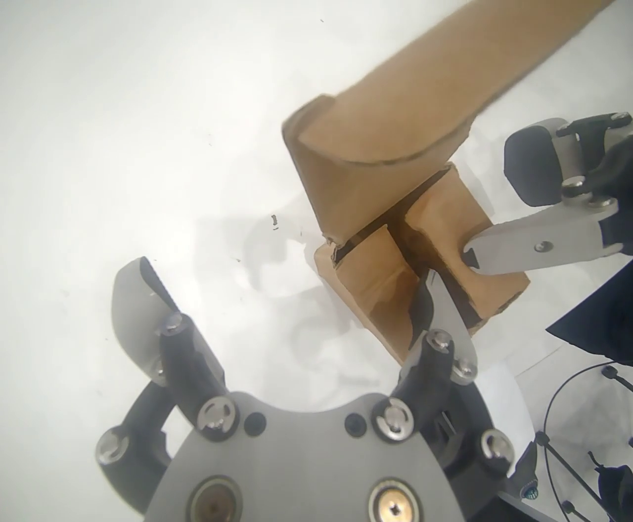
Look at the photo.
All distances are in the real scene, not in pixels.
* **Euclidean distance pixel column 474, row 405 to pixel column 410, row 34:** 0.266 m.
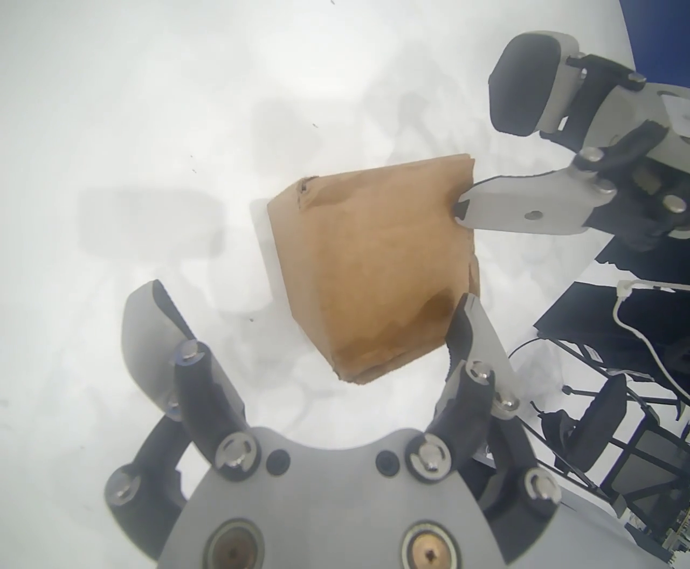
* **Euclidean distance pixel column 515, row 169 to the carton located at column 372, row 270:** 0.221 m.
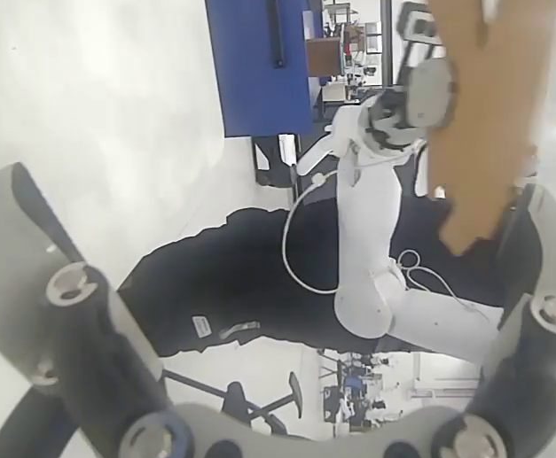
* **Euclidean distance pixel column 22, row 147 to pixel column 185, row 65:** 0.338 m.
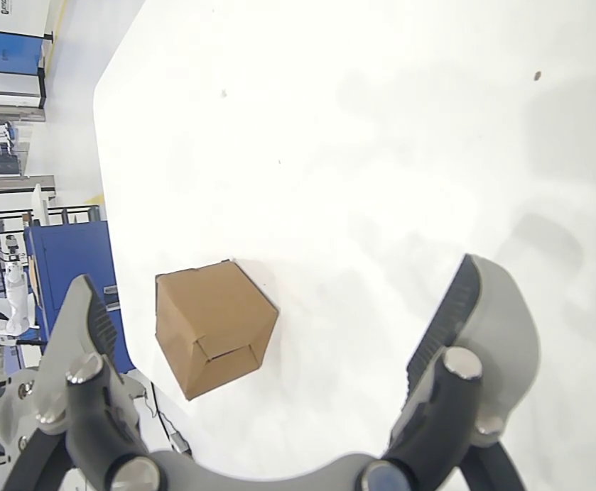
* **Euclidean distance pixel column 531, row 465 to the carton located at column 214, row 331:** 0.207 m.
